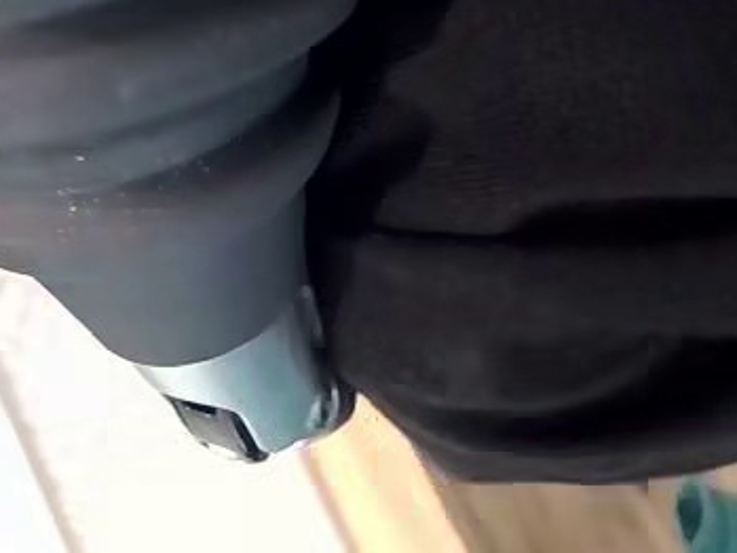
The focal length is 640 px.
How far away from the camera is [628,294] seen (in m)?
0.07

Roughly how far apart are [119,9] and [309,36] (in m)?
0.01

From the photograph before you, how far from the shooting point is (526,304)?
0.07 metres

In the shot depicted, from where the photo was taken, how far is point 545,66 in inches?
2.35

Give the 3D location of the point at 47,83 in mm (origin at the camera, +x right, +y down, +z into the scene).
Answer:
(-24, -15, 48)

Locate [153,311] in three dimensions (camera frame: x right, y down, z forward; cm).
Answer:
(-2.3, 0.4, 6.7)

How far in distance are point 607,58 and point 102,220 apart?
1.89 inches

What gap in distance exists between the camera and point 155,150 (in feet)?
0.18

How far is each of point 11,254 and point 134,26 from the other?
26 millimetres

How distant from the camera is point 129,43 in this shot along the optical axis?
4.7 centimetres

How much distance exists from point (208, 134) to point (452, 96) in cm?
2.5

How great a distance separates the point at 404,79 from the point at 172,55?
2.6cm

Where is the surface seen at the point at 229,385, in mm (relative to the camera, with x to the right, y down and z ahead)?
(-18, 14, 82)

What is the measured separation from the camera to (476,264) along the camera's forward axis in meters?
0.07

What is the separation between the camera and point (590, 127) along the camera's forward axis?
6.0 cm

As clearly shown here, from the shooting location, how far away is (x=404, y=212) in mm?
74

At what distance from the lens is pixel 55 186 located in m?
0.06

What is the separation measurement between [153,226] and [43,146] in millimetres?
11
